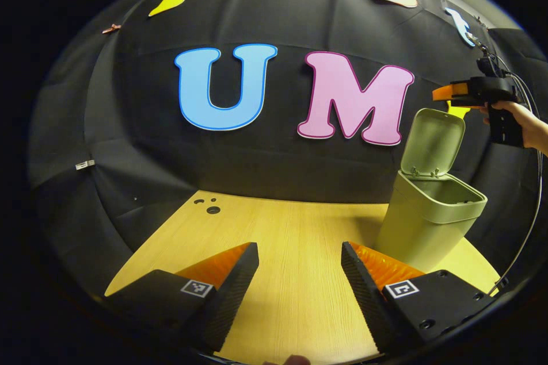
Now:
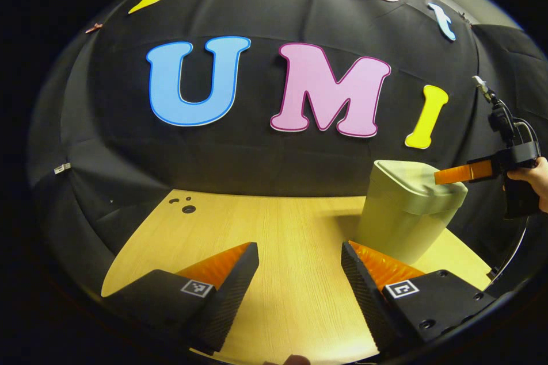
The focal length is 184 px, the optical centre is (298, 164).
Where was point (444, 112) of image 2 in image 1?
[466, 122]
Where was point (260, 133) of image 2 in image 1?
[287, 139]
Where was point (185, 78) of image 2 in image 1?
[214, 84]
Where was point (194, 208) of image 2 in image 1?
[218, 209]
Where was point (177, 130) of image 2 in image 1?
[206, 134]
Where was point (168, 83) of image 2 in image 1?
[198, 88]
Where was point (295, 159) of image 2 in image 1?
[320, 165]
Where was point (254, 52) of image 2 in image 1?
[280, 60]
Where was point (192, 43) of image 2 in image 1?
[220, 49]
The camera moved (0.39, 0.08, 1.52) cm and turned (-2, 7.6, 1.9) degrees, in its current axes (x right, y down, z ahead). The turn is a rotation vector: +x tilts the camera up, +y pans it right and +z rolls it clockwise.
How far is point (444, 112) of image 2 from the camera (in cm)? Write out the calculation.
Same point in image 1: (466, 122)
Lens distortion: too large to triangulate
Estimated depth ~ 54.9 cm
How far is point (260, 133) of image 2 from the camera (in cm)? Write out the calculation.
Same point in image 1: (287, 139)
Lens distortion: small
Corrected for the turn = (287, 139) rotated by (2, -7.6, -1.9) degrees = (261, 133)
Shift in x = 261 - 260 = 1 px, too small to triangulate
Estimated depth ~ 52.7 cm
